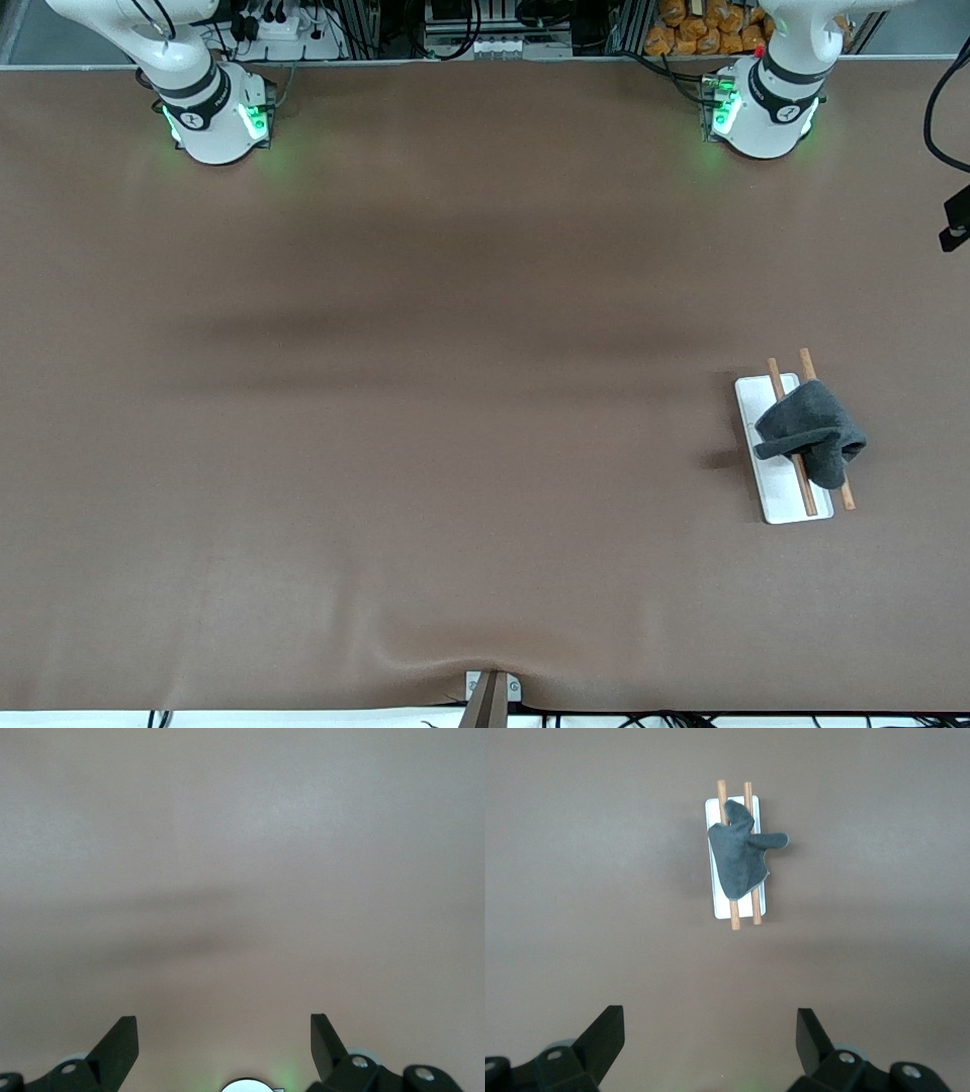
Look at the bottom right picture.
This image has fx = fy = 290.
(1) Which way should you move, and how far in each direction, so you point directly at the towel seen at <742, 857> in inches?
Solution: right 1.1; up 4.7
(2) Along the viewing direction, how far away is the towel seen at <742, 857> in inches? Number only.
Solution: 17.0
